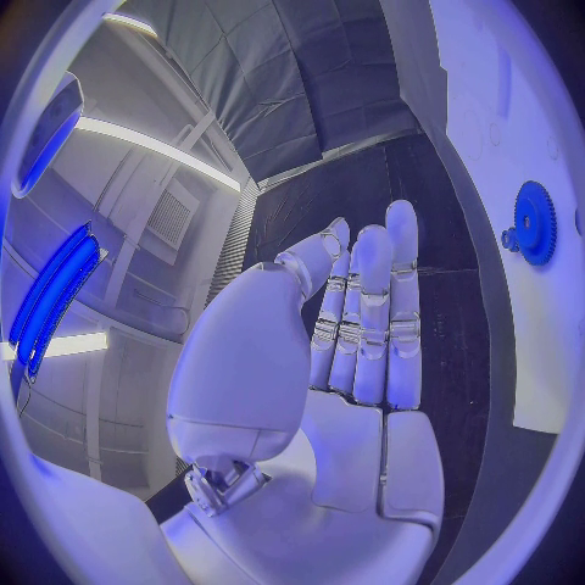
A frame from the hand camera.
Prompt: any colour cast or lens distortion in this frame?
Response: yes, blue-purple tint and strong fisheye distortion

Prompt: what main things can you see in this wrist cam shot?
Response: robot hand, blue gears, white surface, dark curtain, ceiling lights

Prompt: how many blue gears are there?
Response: two, one large and one small

Prompt: I want to know how far the point at (366, 196) is from the camera. (in cm)
Response: About 77.2 centimetres.

Prompt: What's the depth to the point at (330, 196) in cm?
Response: About 89.5 centimetres.

